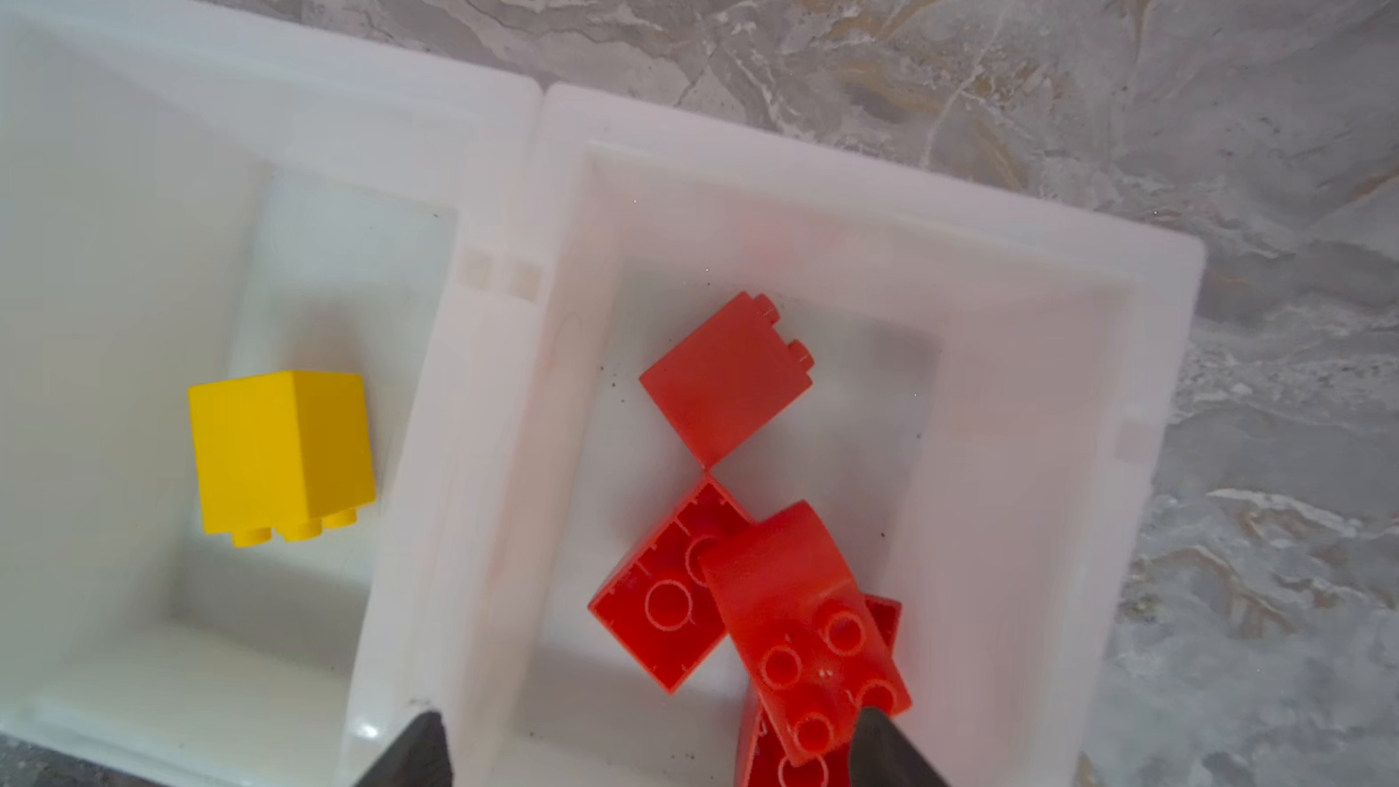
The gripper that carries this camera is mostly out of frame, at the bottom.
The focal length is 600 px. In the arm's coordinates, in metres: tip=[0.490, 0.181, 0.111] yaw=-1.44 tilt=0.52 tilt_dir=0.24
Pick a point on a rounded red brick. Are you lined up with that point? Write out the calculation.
Rounded red brick: pixel (796, 614)
Going straight down, the gripper lands at: (658, 622)
Offset right in the picture: about 0.033 m
Offset up in the picture: about 0.008 m
Picture right, in the arm's axes = (cos(yaw), sin(yaw)) = (cos(-1.44), sin(-1.44)) = (0.130, -0.991)
Picture up, in the arm's axes = (-sin(yaw), cos(yaw)) = (0.991, 0.130)
Move = offset right * picture right + offset up * picture up = 0.033 * (0.130, -0.991) + 0.008 * (0.991, 0.130) = (0.012, -0.032) m
Goal = tip + move = (0.490, 0.181) + (0.012, -0.032) = (0.502, 0.149) m
Length of the move = sqrt(0.012^2 + (-0.032)^2) = 0.034 m
Lined up (within 0.02 m)? 0.034 >= 0.02, so no
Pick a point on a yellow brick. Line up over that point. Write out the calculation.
Yellow brick: pixel (282, 450)
Going straight down, the gripper lands at: (658, 622)
Offset right in the picture: about -0.100 m
Offset up in the picture: about 0.042 m
Picture right, in the arm's axes = (cos(yaw), sin(yaw)) = (cos(-1.44), sin(-1.44)) = (0.130, -0.991)
Picture up, in the arm's axes = (-sin(yaw), cos(yaw)) = (0.991, 0.130)
Move = offset right * picture right + offset up * picture up = -0.100 * (0.130, -0.991) + 0.042 * (0.991, 0.130) = (0.029, 0.105) m
Goal = tip + move = (0.490, 0.181) + (0.029, 0.105) = (0.519, 0.286) m
Length of the move = sqrt(0.029^2 + 0.105^2) = 0.109 m
Lined up before the move (within 0.02 m)? 0.109 >= 0.02, so no
